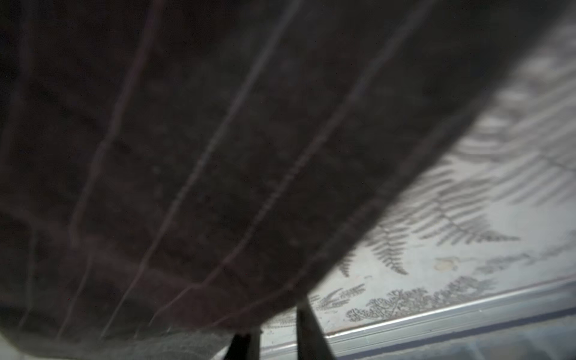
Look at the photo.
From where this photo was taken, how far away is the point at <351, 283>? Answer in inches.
The depth is 3.8 inches.
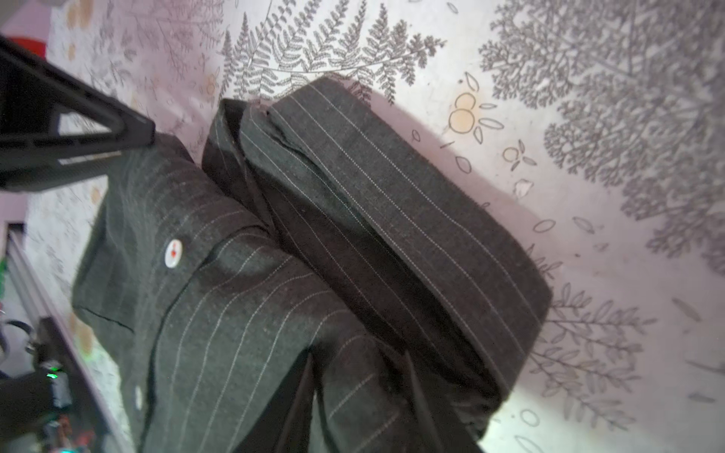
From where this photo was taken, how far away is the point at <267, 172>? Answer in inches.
The depth is 5.6 inches.
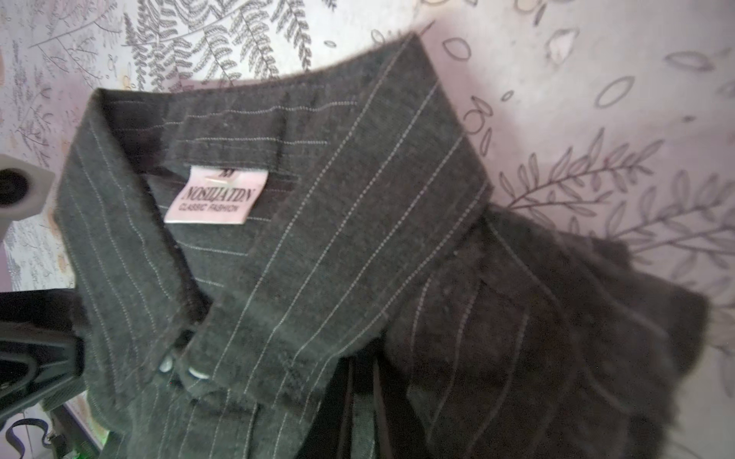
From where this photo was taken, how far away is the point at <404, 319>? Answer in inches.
The depth is 3.3 inches.
